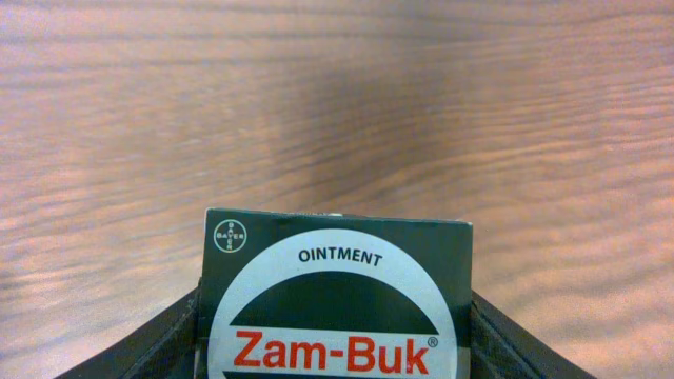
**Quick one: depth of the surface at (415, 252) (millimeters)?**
77 millimeters

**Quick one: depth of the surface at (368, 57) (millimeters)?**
203 millimeters

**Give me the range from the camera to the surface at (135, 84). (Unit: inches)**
7.7 inches

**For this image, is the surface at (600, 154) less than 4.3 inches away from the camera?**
no

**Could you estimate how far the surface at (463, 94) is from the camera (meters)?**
0.203 meters

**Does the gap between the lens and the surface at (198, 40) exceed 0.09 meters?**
yes

